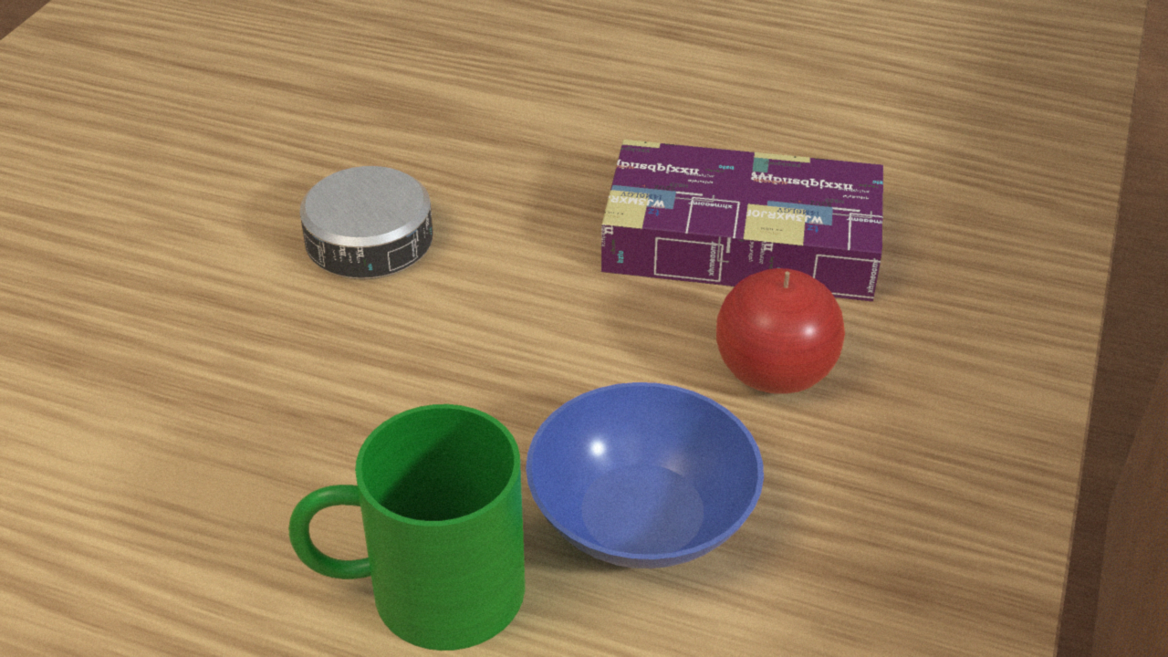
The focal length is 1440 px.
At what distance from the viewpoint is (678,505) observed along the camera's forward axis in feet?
2.590

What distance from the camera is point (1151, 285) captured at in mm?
1886

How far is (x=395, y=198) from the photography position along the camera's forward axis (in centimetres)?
94.2

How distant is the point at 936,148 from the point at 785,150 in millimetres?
111

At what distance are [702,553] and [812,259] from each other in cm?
25.2

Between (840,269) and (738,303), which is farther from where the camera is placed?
(840,269)

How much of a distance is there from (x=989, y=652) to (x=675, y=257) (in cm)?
32.3

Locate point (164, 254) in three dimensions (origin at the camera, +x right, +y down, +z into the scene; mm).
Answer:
(-278, -49, 954)

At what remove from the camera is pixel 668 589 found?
0.752 m

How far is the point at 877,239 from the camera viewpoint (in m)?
0.903

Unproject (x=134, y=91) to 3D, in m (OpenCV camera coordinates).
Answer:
(-0.343, -0.181, 1.098)

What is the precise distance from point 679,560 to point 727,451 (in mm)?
89

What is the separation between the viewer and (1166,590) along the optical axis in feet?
3.720

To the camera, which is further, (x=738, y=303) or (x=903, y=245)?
(x=903, y=245)

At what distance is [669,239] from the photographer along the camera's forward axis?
0.913 meters

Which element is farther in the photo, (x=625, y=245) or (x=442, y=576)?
(x=625, y=245)

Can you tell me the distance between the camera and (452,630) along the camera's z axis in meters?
0.712
